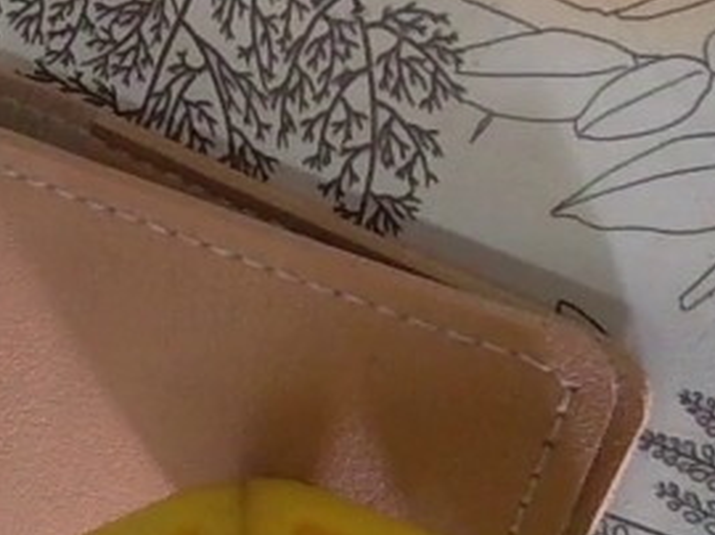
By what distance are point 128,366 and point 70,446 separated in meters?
0.012

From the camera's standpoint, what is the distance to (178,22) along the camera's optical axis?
0.320ft

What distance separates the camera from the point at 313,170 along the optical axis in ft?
0.321

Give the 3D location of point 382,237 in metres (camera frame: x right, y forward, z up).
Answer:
(0.002, 0.098, 0.003)

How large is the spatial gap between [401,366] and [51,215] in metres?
0.034

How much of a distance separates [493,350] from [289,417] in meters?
0.019

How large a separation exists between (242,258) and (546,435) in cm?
2.8

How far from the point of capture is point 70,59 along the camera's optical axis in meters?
0.103

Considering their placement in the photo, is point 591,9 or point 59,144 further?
point 59,144

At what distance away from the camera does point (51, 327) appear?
0.312 ft

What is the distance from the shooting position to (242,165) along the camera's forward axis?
3.95 inches

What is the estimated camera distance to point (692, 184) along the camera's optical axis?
0.086 meters

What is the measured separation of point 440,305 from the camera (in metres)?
0.086

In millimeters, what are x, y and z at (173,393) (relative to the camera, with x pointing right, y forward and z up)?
(-17, 94, -11)

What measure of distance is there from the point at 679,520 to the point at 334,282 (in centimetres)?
3.8

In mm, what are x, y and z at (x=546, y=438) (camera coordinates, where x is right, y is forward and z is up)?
(15, 88, -13)

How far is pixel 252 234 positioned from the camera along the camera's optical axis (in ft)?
0.291

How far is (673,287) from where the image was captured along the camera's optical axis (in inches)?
3.54
